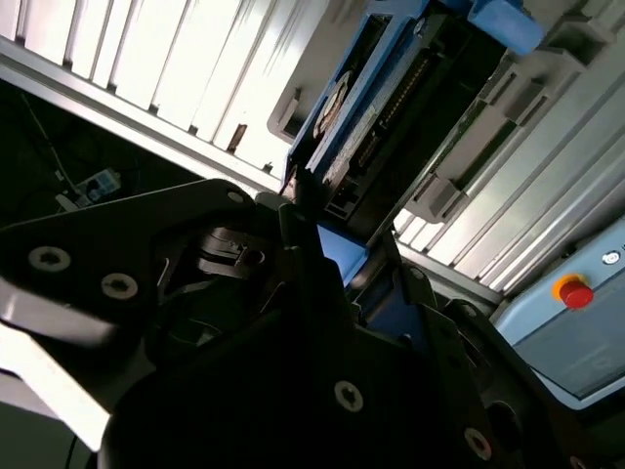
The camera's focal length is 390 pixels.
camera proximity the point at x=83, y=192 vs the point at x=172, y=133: point at x=172, y=133
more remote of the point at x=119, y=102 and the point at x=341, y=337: point at x=119, y=102
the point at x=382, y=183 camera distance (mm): 125
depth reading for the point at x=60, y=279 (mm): 63
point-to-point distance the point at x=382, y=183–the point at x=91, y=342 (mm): 92
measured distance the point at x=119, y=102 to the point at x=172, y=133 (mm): 53
